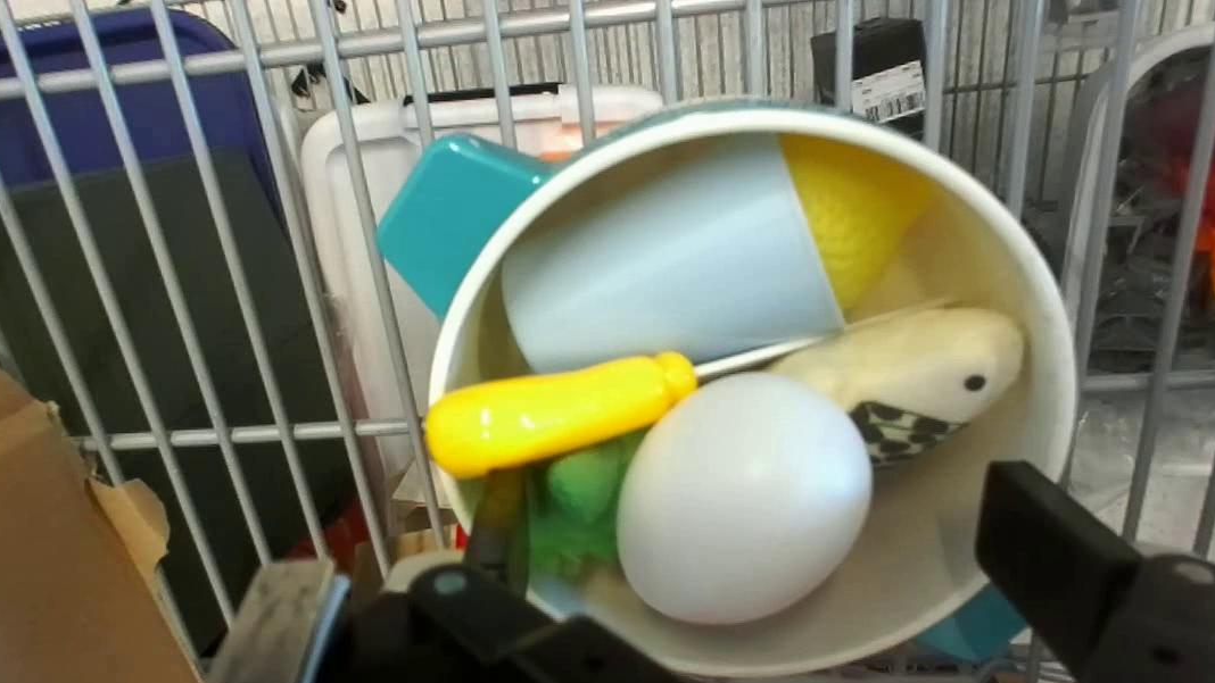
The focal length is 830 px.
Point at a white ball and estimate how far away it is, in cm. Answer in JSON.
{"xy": [746, 484], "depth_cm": 14.8}
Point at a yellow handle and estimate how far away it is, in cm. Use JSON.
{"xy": [513, 422], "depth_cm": 15.8}
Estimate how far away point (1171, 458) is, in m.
0.687
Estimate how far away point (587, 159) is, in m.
0.144
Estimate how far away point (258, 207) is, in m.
0.583
